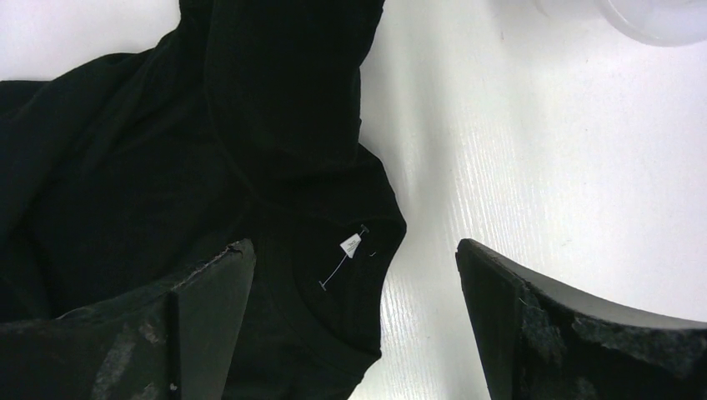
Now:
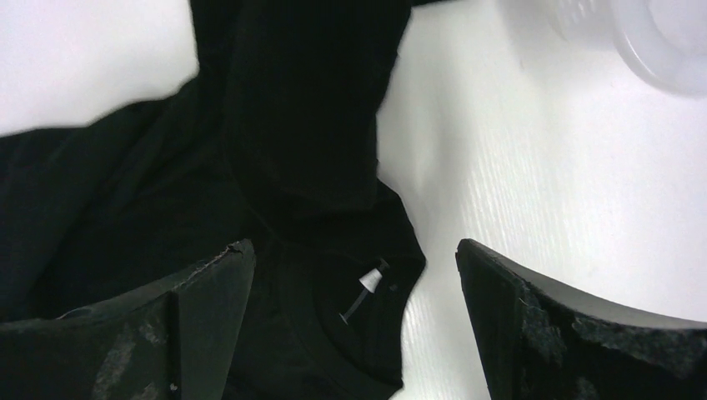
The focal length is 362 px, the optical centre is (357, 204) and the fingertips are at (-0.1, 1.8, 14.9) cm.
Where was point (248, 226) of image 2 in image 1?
[229, 188]
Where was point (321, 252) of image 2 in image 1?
[301, 213]
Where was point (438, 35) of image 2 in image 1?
[421, 1]
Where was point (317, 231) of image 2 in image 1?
[298, 191]
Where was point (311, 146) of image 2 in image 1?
[293, 102]
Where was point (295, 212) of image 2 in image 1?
[276, 171]
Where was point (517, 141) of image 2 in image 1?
[496, 111]
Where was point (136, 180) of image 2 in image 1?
[111, 134]
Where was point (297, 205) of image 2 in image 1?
[278, 163]
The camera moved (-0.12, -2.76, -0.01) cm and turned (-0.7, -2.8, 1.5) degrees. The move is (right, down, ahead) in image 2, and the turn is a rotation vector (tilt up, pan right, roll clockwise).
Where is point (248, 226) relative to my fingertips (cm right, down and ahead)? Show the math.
In image 1: (229, 188)
Lens distortion: small
Without the rotation = (229, 188) rotated by (0.7, 2.8, -1.5) degrees = (248, 187)
Shift in y = 187 - 226 = -39 px
Pixels from centre = 187 - 204 = -17 px
Depth = (focal length * move down - pixels from centre * move ahead) / shift = (362 * (-2.76) - (-17) * (-0.01)) / (-39) = (-999.12 - 0.17) / (-39) = -999.29 / (-39) = 25.6 cm
Right of the camera = (x - centre x) * depth / focal length = (248 - 357) * 25.6 / 362 = -7.7 cm
Down from the camera = (y - centre y) * depth / focal length = (226 - 204) * 25.6 / 362 = 1.6 cm
Offset = (right, down, depth) - fingertips = (-7.7, 1.6, 25.6) - (-0.1, 1.8, 14.9) = (-7.6, -0.2, 10.7) cm
Between the fingers? no
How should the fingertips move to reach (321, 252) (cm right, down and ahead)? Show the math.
In image 1: (301, 213)
Lens distortion: small
Without the rotation = (301, 213) rotated by (0.7, 2.8, -1.5) degrees = (319, 210)
Shift in y = 210 - 252 = -42 px
Pixels from centre = 210 - 204 = 6 px
Depth = (focal length * move down - pixels from centre * move ahead) / shift = (362 * (-2.76) - 6 * (-0.01)) / (-42) = (-999.12 - (-0.06)) / (-42) = -999.06 / (-42) = 23.8 cm
Right of the camera = (x - centre x) * depth / focal length = (321 - 357) * 23.8 / 362 = -2.4 cm
Down from the camera = (y - centre y) * depth / focal length = (252 - 204) * 23.8 / 362 = 3.2 cm
Offset = (right, down, depth) - fingertips = (-2.4, 3.2, 23.8) - (-0.1, 1.8, 14.9) = (-2.3, 1.4, 8.9) cm
Between the fingers? no
